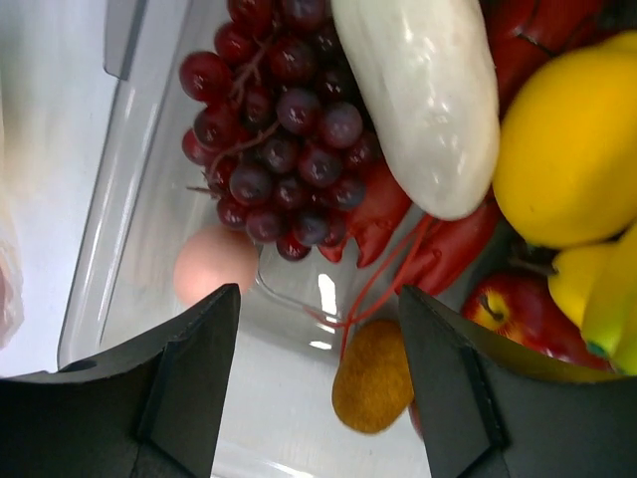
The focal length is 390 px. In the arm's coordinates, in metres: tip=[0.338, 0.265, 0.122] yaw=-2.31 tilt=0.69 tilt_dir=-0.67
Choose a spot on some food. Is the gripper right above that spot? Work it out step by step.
Food: at (372, 390)
Where the gripper would land: (327, 253)
Gap right in the picture: about 0.026 m
Gap up in the picture: about -0.074 m
Picture right, in the arm's axes = (cos(yaw), sin(yaw)) = (cos(-2.31), sin(-2.31)) = (-0.674, -0.739)
Picture up, in the arm's axes = (-sin(yaw), cos(yaw)) = (0.739, -0.674)
Move = gap right * picture right + gap up * picture up = 0.026 * (-0.674, -0.739) + (-0.074) * (0.739, -0.674) = (-0.072, 0.031) m
Target = tip + move = (0.338, 0.265) + (-0.072, 0.031) = (0.266, 0.296) m
Length of the move = sqrt((-0.072)^2 + 0.031^2) = 0.078 m
Lined up (within 0.02 m)? 0.078 >= 0.02, so no
